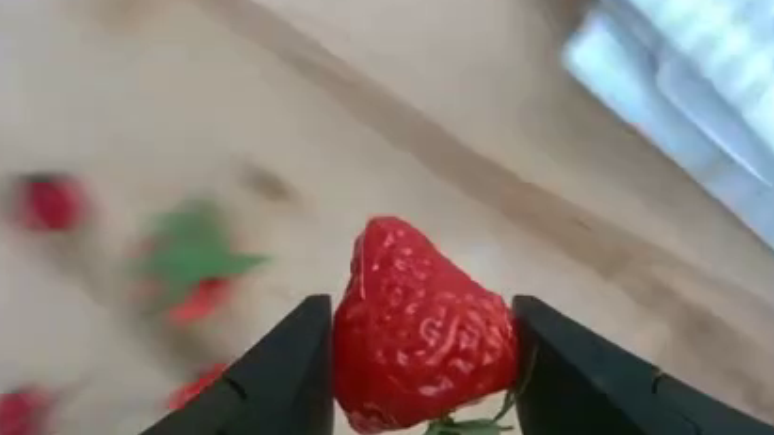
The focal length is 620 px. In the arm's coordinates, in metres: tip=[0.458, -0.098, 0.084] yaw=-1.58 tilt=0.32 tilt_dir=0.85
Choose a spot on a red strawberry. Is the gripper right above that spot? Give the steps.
Red strawberry: pixel (424, 328)
Spot straight below the gripper: (435, 322)
Error right in the picture ≈ 0.000 m
Error up in the picture ≈ 0.004 m
Picture right, in the arm's axes = (cos(yaw), sin(yaw)) = (cos(-1.58), sin(-1.58)) = (-0.009, -1.000)
Picture up, in the arm's axes = (-sin(yaw), cos(yaw)) = (1.000, -0.009)
Move = error right × picture right + error up × picture up = 0.000 × (-0.009, -1.000) + 0.004 × (1.000, -0.009) = (0.004, 0.000) m
Target = tip + move = (0.458, -0.098) + (0.004, 0.000) = (0.462, -0.098) m
Distance to move = √(0.004² + 0.000²) = 0.004 m
Lined up (within 0.02 m)? 0.004 < 0.02, so yes
